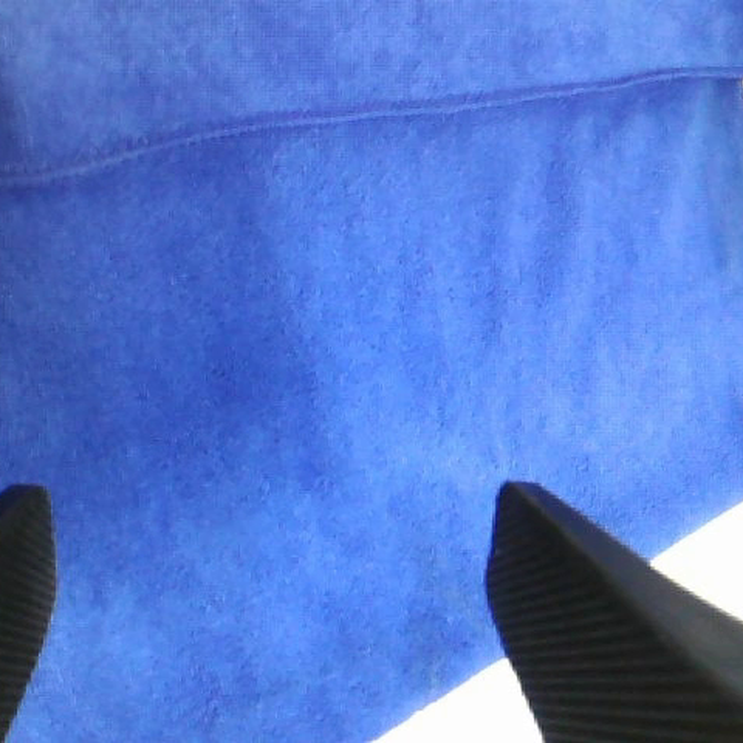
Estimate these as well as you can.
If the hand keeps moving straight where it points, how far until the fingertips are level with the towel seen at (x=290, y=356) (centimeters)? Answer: 7.8 centimeters.
